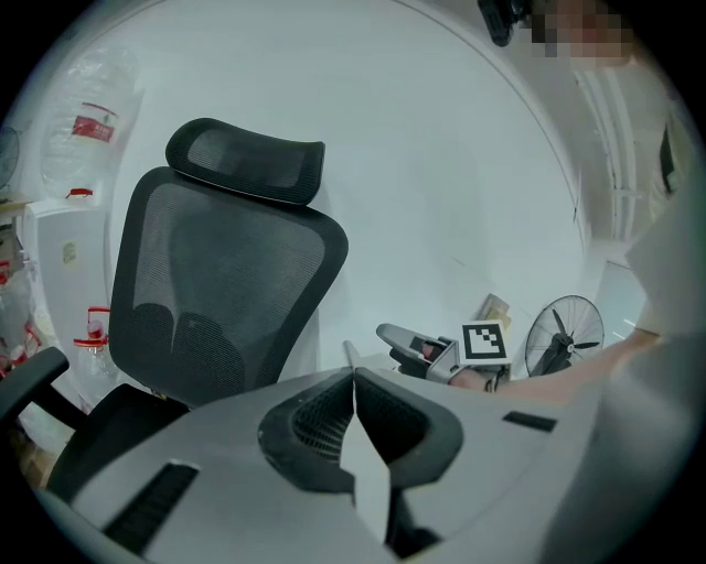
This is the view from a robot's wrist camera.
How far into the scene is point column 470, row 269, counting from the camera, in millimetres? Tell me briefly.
About 560 millimetres.
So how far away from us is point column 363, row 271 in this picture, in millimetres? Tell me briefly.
Approximately 485 millimetres.
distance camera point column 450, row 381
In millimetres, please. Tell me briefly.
Maybe 175 millimetres.
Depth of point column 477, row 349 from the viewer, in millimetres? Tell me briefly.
Depth: 176 millimetres.
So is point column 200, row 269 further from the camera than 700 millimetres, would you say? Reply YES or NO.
NO.
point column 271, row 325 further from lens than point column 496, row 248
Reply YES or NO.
NO.
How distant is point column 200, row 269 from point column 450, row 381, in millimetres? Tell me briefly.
471 millimetres
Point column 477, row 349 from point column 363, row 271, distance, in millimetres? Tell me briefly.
Looks like 354 millimetres.
